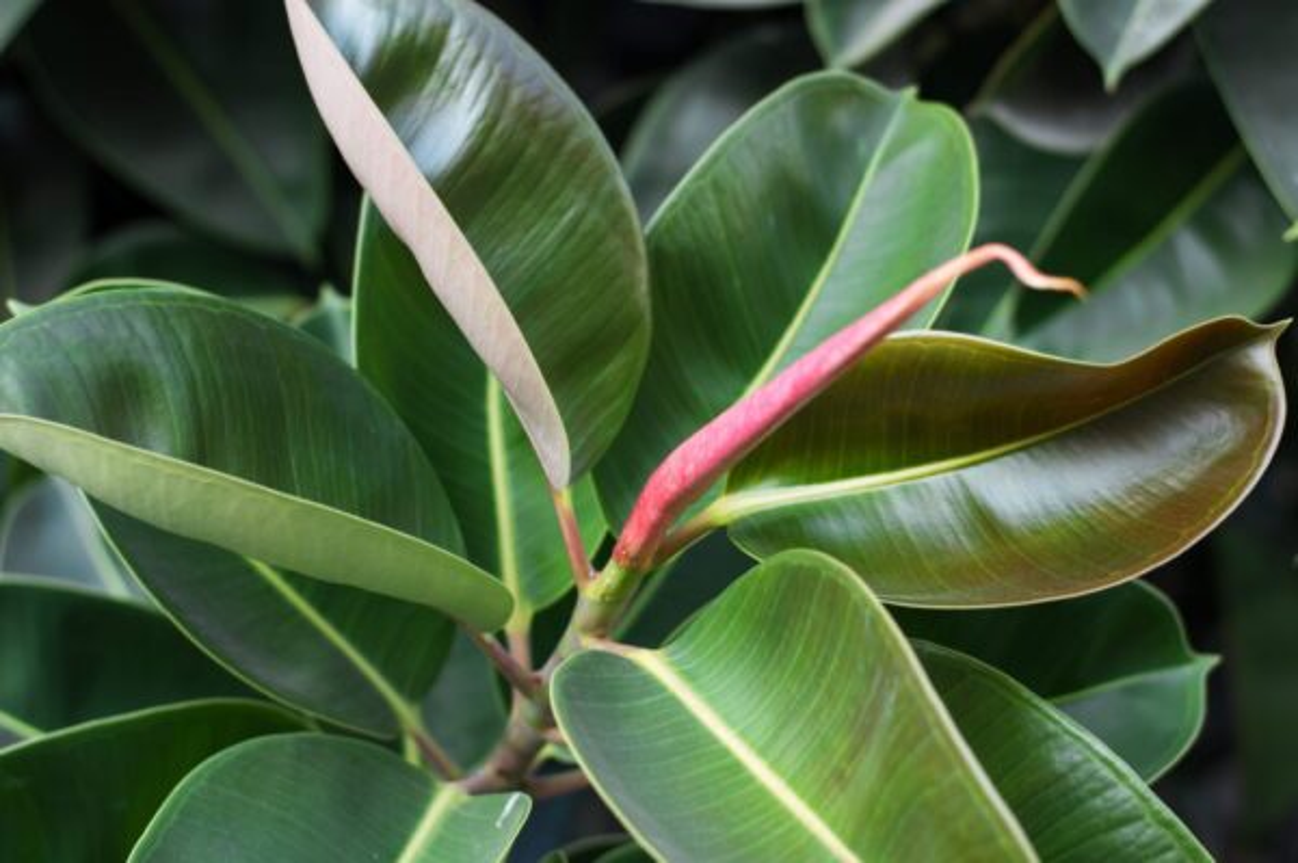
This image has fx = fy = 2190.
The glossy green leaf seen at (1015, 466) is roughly 6.9 cm across.
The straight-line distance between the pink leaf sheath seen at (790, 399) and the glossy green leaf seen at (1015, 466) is 10.1 cm.
